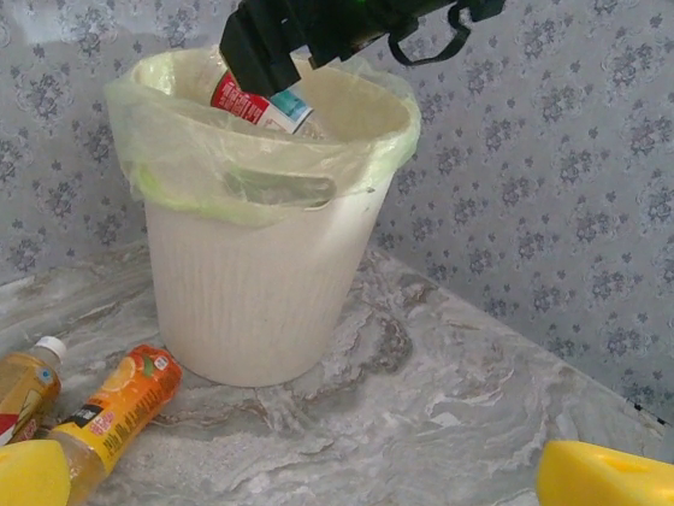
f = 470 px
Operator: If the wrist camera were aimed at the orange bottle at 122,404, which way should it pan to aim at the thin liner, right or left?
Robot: right
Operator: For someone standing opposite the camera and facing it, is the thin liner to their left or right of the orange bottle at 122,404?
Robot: left
